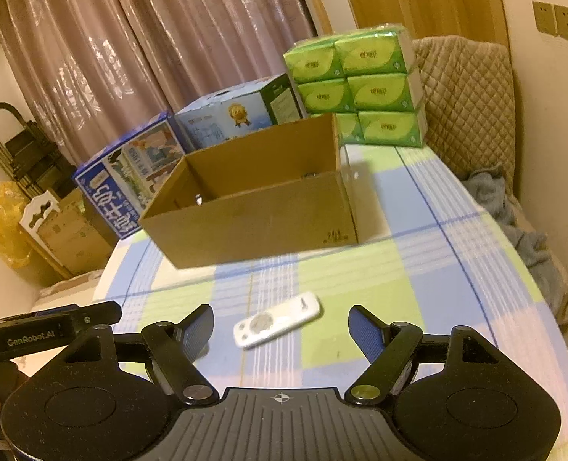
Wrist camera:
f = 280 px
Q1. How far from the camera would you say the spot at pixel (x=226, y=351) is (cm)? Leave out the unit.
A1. 34.4

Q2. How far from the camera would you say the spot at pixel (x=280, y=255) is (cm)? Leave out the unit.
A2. 44.4

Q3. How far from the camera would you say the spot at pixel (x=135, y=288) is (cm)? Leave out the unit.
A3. 51.2

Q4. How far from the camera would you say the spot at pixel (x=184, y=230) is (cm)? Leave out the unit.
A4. 42.4

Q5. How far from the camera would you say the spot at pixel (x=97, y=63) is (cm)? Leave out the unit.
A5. 117.3

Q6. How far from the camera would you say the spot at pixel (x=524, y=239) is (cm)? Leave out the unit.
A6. 52.4

